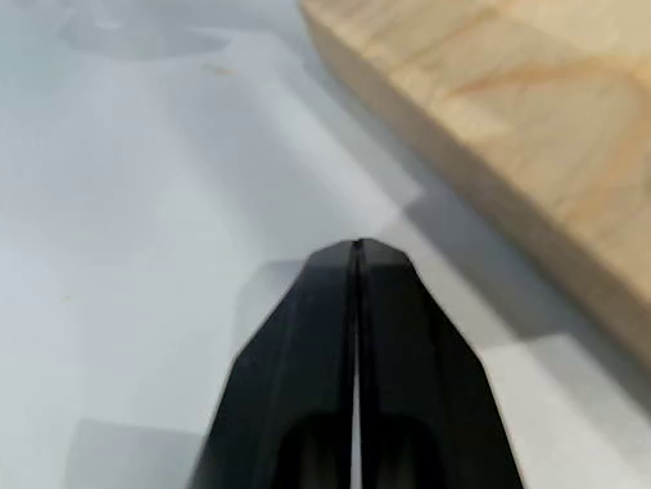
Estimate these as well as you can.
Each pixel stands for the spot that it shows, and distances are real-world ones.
1. Measure pixel [239, 368] to pixel [554, 63], straight line. No need to be exact.
9cm
2. From the camera, how far is pixel [570, 200]? No need to be exact.
7cm
3. How much farther into the scene does pixel [331, 12] lie than pixel [239, 368]? No need to be exact.
5cm
4. Distance between pixel [252, 35] and pixel [557, 153] please
No need to be exact.
13cm
5. depth from camera for pixel [557, 153]
No need to be exact.
7cm
6. Would you say pixel [554, 63] lies more than 10cm from where the camera is? (Y/N)
N
7. What's the distance from my viewpoint to pixel [650, 214]? No need to be exact.
6cm
